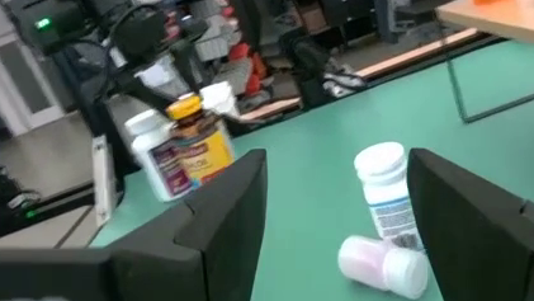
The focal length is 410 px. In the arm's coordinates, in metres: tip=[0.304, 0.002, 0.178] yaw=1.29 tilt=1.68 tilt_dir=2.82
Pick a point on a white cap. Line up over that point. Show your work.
White cap: at (406, 268)
Spot straight below the gripper: below the image
Gap right in the image ~ 0.009 m
Gap up in the image ~ 0.146 m
Image right, in the arm's axes = (cos(yaw), sin(yaw)) = (cos(1.29), sin(1.29)) = (0.277, 0.961)
Image up, in the arm's axes = (-sin(yaw), cos(yaw)) = (-0.961, 0.277)
Move = gap right * image right + gap up * image up = 0.009 * (0.277, 0.961) + 0.146 * (-0.961, 0.277) = (-0.138, 0.049) m
Target = tip + move = (0.304, 0.002) + (-0.138, 0.049) = (0.166, 0.051) m
Length of the move = sqrt((-0.138)**2 + 0.049**2) = 0.146 m
Already lined up (within 0.02 m)? 0.146 >= 0.02, so no
